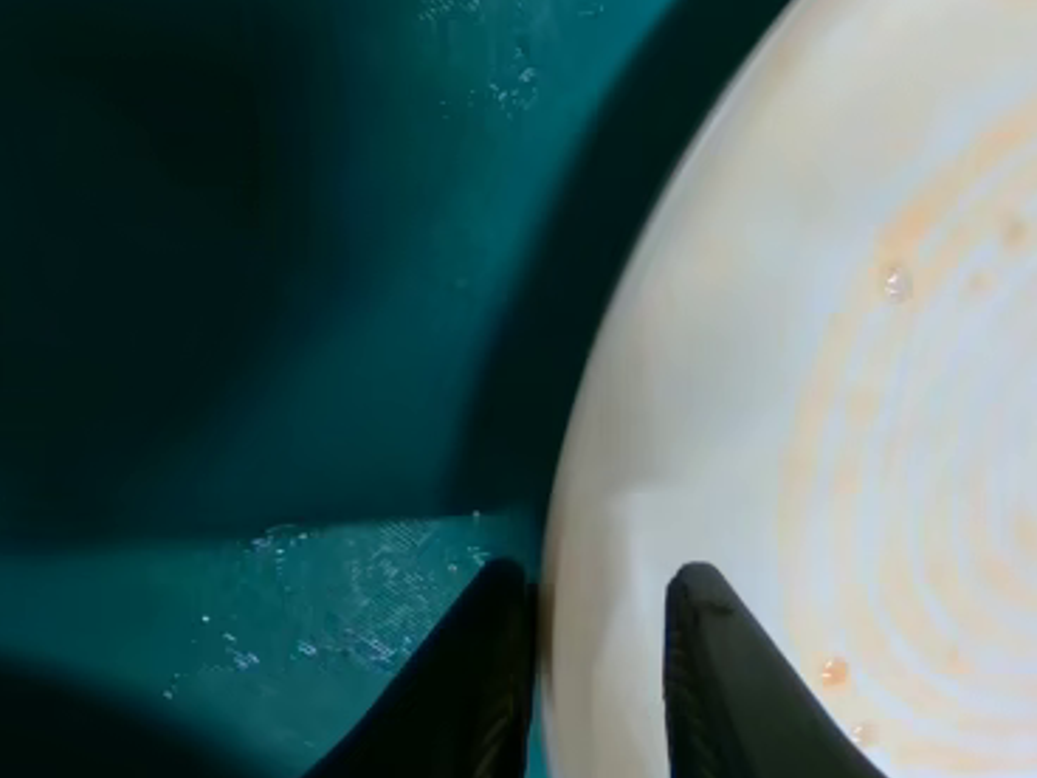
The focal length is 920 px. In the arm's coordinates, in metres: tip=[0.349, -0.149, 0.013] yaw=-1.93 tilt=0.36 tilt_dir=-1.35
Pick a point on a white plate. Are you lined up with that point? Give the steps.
White plate: pixel (1013, 390)
Spot straight below the gripper: (563, 549)
Offset right in the image: about 0.062 m
Offset up in the image: about 0.012 m
Image right, in the arm's axes = (cos(yaw), sin(yaw)) = (cos(-1.93), sin(-1.93)) = (-0.352, -0.936)
Image up, in the arm's axes = (-sin(yaw), cos(yaw)) = (0.936, -0.352)
Move = offset right * image right + offset up * image up = 0.062 * (-0.352, -0.936) + 0.012 * (0.936, -0.352) = (-0.011, -0.062) m
New position = tip + move = (0.349, -0.149) + (-0.011, -0.062) = (0.338, -0.211) m
Length of the move = sqrt((-0.011)^2 + (-0.062)^2) = 0.063 m
Lined up (within 0.02 m)? 0.063 >= 0.02, so no
